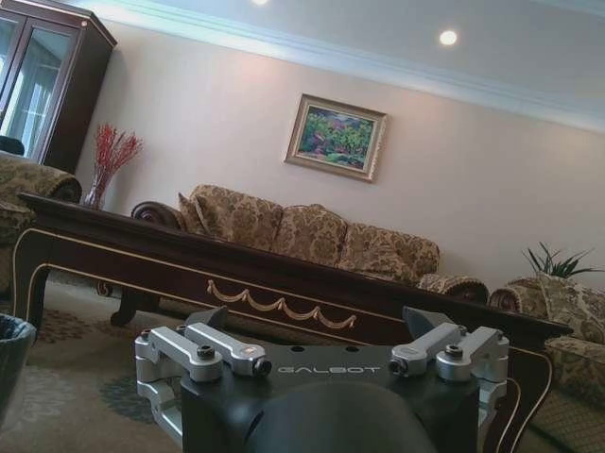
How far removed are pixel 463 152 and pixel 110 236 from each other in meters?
3.066

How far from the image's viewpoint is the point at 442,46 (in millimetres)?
3035

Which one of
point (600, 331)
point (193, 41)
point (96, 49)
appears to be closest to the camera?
point (600, 331)

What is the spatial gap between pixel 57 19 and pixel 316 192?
2519 millimetres

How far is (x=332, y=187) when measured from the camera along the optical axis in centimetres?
325.7

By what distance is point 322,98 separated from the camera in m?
3.321

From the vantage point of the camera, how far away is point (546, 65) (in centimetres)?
294.8

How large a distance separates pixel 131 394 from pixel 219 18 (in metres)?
3.344

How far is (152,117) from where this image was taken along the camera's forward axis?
331.5 centimetres

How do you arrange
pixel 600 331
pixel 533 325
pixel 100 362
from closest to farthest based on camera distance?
1. pixel 533 325
2. pixel 100 362
3. pixel 600 331

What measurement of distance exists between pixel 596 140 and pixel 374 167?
2032mm

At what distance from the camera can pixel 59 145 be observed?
2.986m

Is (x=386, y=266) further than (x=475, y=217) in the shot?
No

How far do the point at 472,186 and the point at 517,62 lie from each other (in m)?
1.055

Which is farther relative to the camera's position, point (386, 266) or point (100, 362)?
point (386, 266)

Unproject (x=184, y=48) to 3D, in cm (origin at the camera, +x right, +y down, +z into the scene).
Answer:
(-104.4, -166.5, 338.8)

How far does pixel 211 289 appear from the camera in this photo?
3.637 ft

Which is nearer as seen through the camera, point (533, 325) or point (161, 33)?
point (533, 325)

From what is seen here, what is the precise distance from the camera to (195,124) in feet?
10.866

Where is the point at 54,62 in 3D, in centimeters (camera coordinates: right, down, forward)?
(-197.7, -135.0, 297.3)

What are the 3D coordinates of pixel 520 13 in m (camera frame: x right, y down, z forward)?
(1.536, -1.489, 2.531)

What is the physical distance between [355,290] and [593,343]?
1245 millimetres

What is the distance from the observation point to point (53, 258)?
3.657 ft
